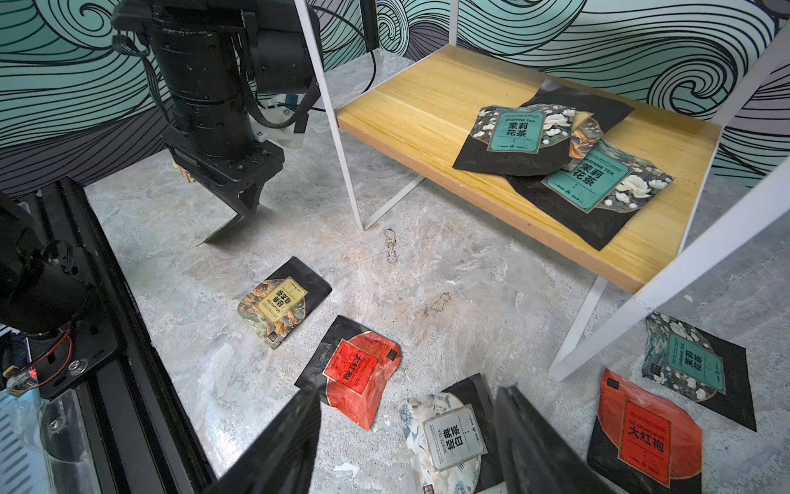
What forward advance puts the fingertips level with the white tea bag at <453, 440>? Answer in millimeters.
86 millimeters.
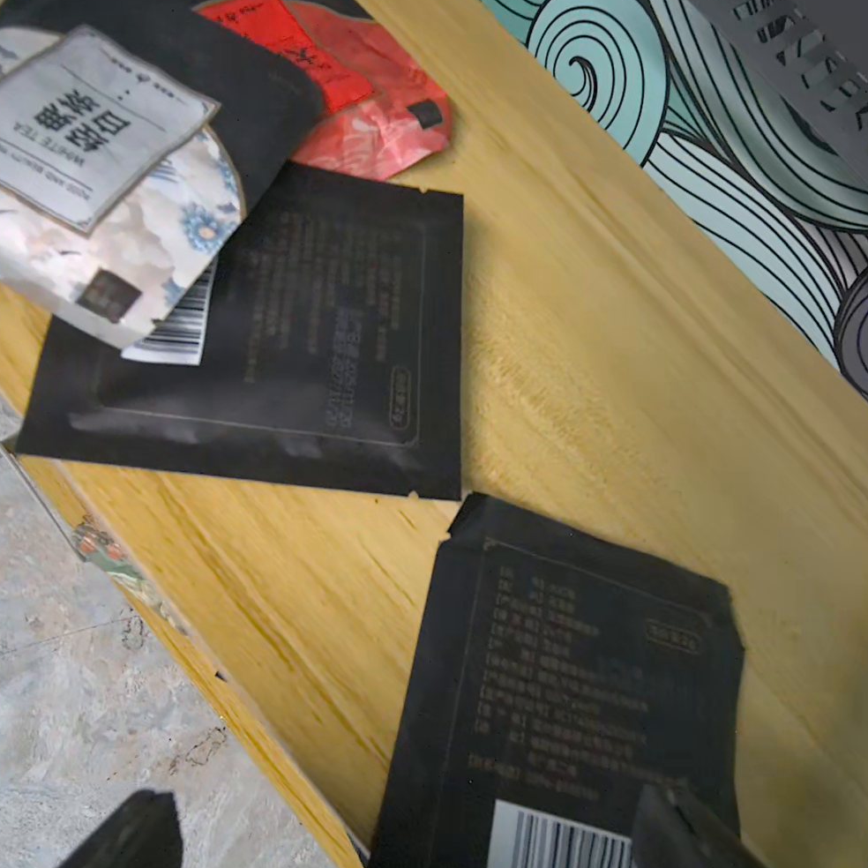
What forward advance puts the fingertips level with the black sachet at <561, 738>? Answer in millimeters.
28 millimeters.
